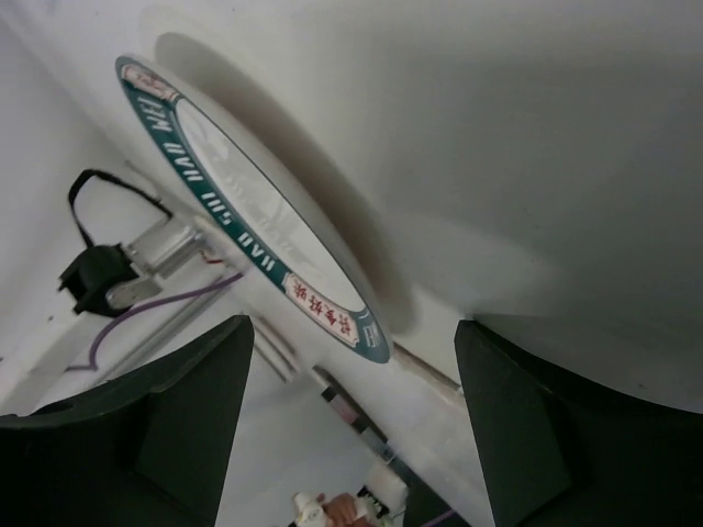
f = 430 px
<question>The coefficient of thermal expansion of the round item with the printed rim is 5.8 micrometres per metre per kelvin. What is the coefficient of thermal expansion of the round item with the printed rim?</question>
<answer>Its coefficient of thermal expansion is 5.8 micrometres per metre per kelvin.</answer>
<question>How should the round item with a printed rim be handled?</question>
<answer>It should be grasped gently by its rim and kept steady, as it may be breakable.</answer>
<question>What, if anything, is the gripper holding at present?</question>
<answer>Nothing.</answer>
<question>distance from camera to the teal plate near <254, 230>? A rough figure will do. Say it as you would aloud.</question>
<answer>eleven inches</answer>
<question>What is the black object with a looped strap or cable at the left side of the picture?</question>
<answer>It appears to be a small black device attached to a metallic fitting, though its exact purpose is unclear.</answer>
